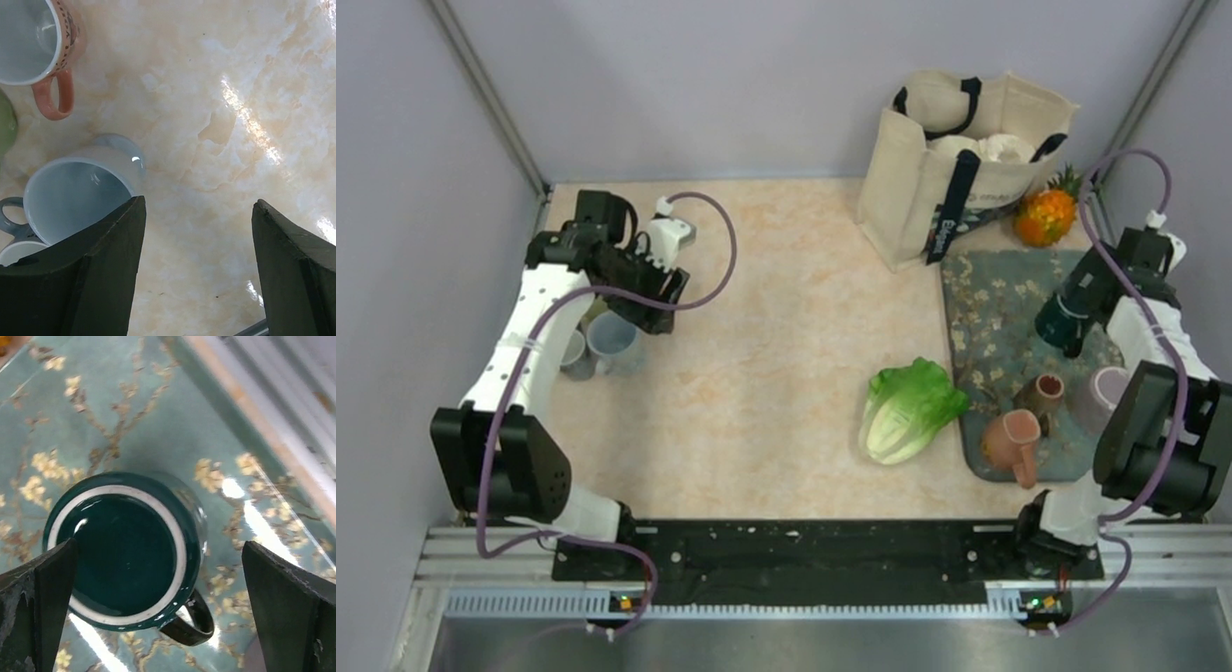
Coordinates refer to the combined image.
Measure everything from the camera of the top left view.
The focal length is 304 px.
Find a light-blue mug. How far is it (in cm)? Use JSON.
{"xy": [79, 199], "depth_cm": 27.7}
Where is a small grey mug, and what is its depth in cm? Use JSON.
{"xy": [17, 248], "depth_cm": 24.6}
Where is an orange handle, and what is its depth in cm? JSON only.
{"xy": [66, 95], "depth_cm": 25.0}
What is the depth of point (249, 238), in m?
0.346
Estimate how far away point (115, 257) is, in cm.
9.6
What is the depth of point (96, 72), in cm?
27.8
